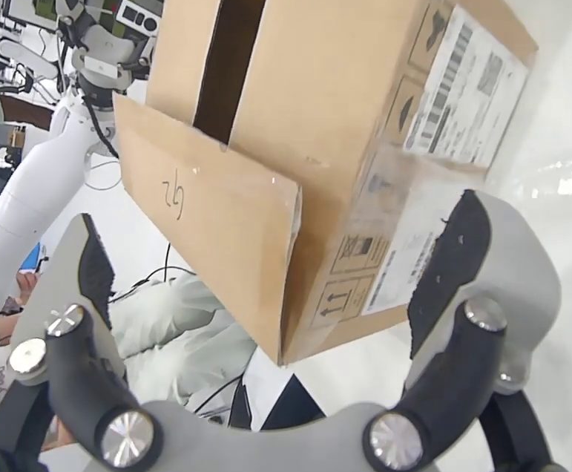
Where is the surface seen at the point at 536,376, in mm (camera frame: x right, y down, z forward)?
(179, 101, 257)

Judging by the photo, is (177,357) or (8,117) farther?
(8,117)

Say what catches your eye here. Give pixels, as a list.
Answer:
- white sticker (469, 86)

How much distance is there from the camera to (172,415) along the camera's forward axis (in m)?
0.064

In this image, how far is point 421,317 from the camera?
9.6cm

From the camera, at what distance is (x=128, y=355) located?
3.043 ft

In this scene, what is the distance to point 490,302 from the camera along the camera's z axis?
75 mm

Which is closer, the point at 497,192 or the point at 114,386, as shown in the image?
the point at 114,386

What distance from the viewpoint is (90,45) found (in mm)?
375

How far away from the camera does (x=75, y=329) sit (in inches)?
2.99

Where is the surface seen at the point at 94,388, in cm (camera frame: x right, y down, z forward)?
(-3.6, 2.8, 6.7)

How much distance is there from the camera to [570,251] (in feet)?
0.778

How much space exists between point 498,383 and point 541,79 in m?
0.255

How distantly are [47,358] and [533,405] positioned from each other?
30.9 centimetres

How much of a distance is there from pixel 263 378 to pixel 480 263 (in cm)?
82.6

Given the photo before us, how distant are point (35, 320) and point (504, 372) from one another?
108 mm

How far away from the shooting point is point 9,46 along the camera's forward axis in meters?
2.354
